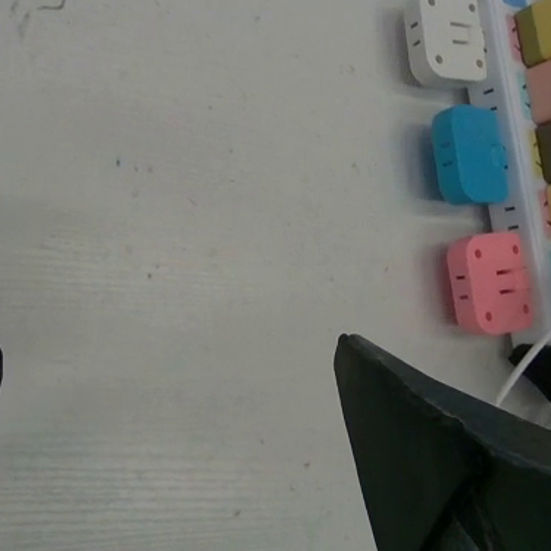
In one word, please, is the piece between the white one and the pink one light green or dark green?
Blue
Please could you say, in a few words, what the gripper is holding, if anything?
Nothing that can be seen
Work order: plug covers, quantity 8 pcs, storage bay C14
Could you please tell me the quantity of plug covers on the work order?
The work order lists 8 pcs of plug covers.
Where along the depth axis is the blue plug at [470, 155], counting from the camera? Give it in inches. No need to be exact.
15 in
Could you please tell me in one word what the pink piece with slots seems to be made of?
Plastic
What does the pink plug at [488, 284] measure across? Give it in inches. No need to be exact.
2 in
